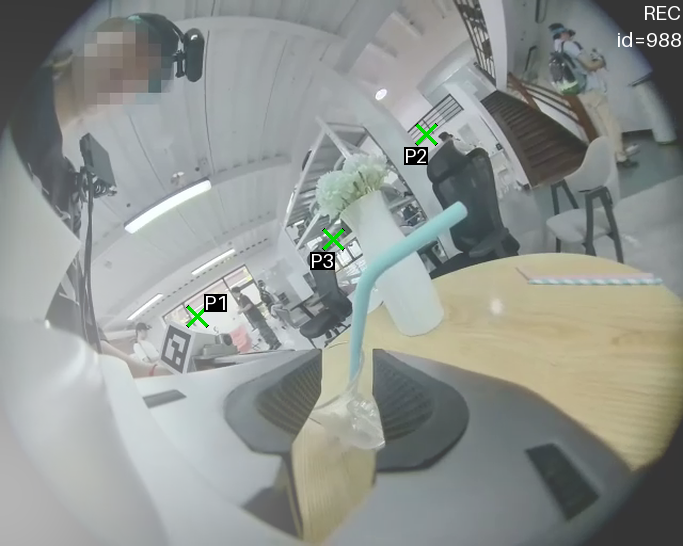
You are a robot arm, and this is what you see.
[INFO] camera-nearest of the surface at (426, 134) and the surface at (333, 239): The surface at (333, 239)
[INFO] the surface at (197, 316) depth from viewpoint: 3.40 meters
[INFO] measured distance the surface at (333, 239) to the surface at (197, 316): 4.35 meters
